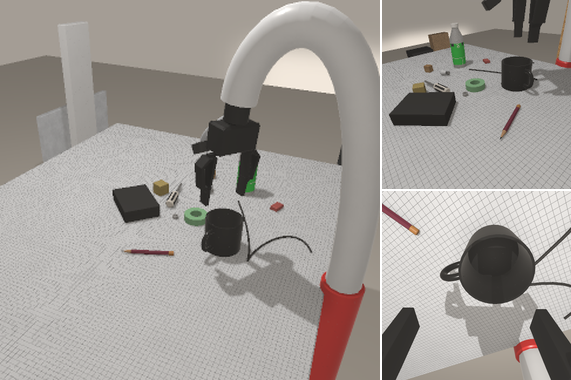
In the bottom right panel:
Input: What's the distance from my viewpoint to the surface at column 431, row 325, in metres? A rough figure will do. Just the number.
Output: 0.33
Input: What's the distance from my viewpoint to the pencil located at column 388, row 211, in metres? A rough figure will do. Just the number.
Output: 0.20
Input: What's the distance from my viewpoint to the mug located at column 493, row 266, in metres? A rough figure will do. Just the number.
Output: 0.24
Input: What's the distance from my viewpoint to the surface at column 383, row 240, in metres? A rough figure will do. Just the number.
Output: 0.23
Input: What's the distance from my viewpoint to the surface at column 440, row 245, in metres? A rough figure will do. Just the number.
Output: 0.23
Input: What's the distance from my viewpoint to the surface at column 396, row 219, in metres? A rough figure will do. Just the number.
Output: 0.20
